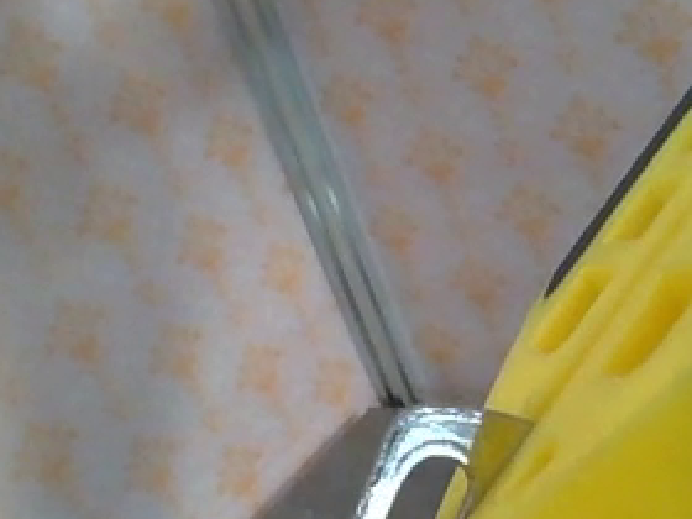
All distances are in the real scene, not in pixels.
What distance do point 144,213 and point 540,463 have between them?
2.447 feet

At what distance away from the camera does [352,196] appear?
0.925m

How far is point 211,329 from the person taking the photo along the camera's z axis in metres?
0.842

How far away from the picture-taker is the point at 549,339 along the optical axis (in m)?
0.098

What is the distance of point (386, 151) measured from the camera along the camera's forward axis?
2.885 feet

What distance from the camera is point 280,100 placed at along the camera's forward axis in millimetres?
890

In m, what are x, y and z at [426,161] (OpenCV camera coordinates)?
(0.070, -0.083, 0.859)

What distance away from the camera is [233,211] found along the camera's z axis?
869 mm

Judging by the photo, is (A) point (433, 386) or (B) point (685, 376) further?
(A) point (433, 386)

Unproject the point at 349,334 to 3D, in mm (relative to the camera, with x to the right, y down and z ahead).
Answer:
(4, 76, 968)

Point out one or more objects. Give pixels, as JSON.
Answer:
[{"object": "key", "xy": [404, 493]}]

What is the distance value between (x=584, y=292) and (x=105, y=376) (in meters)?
0.700

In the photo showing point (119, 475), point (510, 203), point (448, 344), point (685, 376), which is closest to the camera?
point (685, 376)

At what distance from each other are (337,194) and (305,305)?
10.8 cm

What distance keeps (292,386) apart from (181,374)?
0.131 m

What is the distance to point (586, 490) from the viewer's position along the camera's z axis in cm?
6.7

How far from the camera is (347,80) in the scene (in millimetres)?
866

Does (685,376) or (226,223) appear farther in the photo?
(226,223)
